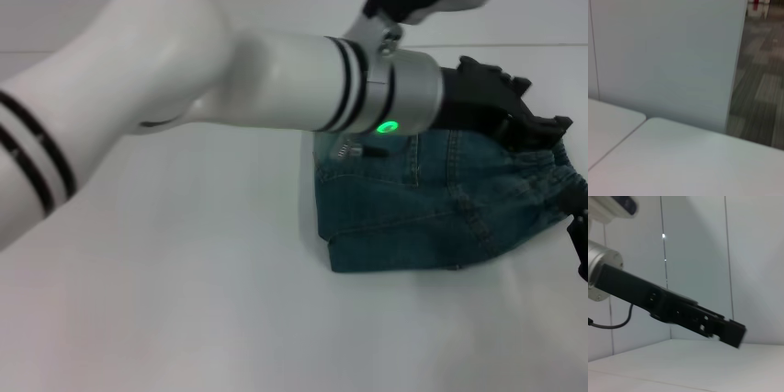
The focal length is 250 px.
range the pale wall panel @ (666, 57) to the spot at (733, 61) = 16.8 cm
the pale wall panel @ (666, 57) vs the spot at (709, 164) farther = the pale wall panel @ (666, 57)
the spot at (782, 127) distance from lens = 201.3 cm
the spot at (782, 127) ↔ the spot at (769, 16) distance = 598.0 cm
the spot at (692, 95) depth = 63.8 cm
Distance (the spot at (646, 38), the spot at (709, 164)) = 33.7 cm
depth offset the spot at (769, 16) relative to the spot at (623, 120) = 652.8 cm
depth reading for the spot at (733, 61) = 56.5 cm
